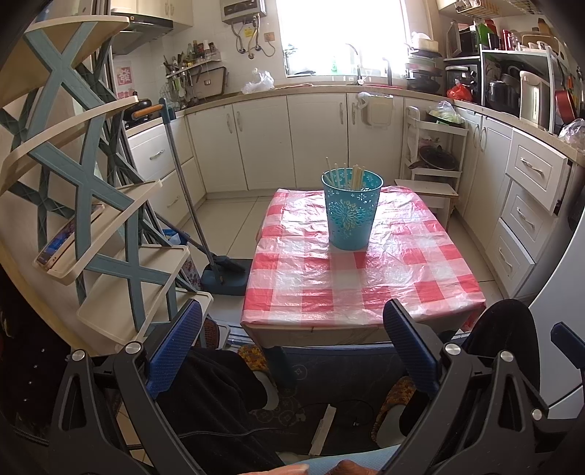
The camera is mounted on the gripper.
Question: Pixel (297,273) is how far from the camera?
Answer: Close to 47 cm.

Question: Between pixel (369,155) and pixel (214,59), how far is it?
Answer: It comes to 154 cm.

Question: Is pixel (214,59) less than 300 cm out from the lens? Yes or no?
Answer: Yes.

